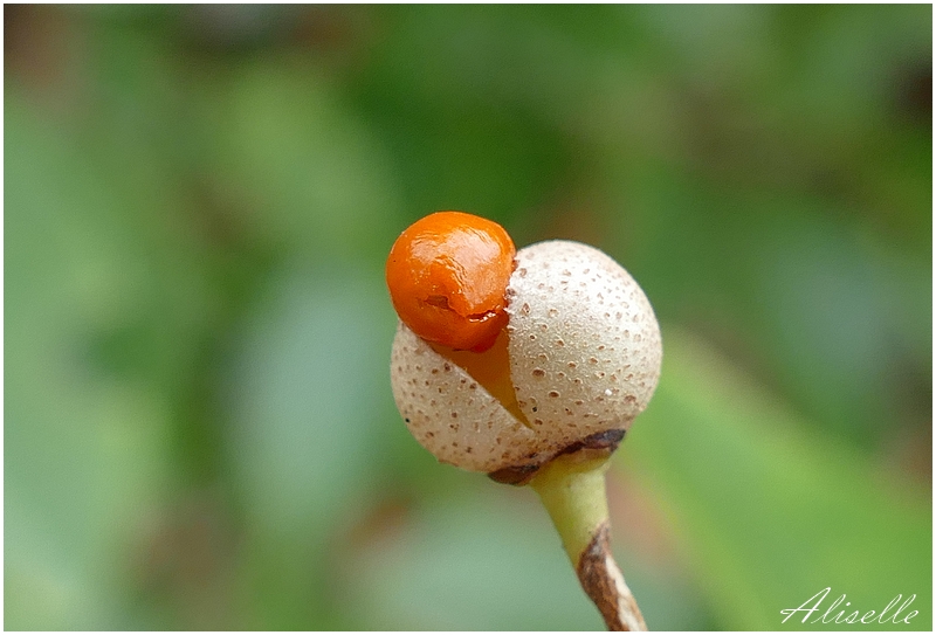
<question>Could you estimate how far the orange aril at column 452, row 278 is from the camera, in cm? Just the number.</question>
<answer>4.8</answer>
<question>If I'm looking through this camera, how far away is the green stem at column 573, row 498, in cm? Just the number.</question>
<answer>5.3</answer>
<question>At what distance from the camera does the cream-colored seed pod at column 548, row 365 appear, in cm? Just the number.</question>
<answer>5.1</answer>
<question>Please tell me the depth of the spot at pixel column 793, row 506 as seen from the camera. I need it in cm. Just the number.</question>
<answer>7.6</answer>
